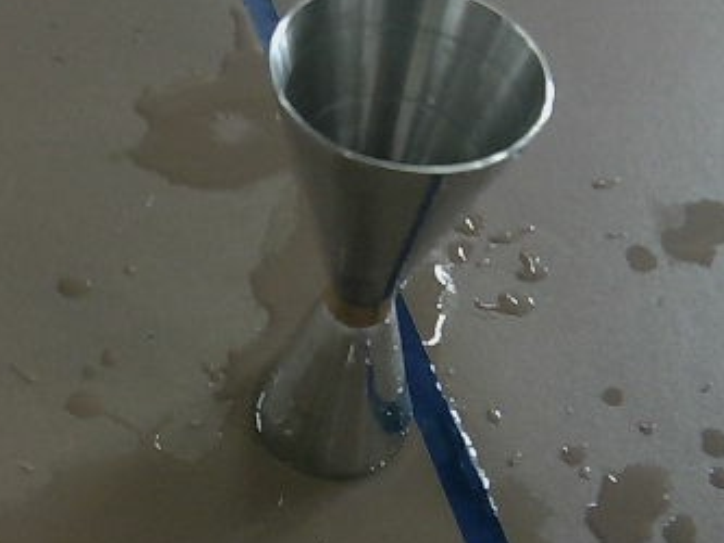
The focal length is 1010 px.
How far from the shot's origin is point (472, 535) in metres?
0.245

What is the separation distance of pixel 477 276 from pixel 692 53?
14.1cm

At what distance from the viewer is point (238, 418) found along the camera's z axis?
0.256 meters

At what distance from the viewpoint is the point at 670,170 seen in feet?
1.098

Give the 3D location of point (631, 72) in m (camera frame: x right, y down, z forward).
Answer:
(0.095, -0.070, 0.362)

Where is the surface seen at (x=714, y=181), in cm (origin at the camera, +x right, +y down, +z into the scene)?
(11.5, -2.9, 33.5)

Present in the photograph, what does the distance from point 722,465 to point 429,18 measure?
0.500ft

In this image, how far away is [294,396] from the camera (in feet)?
0.805

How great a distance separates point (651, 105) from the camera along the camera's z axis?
0.353 m

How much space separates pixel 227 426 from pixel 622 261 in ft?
0.432

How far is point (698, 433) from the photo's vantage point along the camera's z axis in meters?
0.273

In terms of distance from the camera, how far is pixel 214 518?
23.8 centimetres

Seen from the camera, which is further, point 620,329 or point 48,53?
point 48,53

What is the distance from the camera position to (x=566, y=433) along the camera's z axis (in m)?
0.267

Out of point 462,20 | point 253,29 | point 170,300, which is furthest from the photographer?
point 253,29

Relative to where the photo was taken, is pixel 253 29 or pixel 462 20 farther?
pixel 253 29

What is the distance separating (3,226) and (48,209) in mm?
14

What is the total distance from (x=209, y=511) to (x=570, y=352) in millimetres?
111

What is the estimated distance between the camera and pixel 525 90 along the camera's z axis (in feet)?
0.586

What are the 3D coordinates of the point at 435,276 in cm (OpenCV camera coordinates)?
(2.1, 0.2, 29.3)

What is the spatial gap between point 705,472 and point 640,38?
0.576ft

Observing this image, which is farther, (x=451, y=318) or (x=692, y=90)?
(x=692, y=90)

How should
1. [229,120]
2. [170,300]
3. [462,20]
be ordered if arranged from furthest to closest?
[229,120] > [170,300] > [462,20]
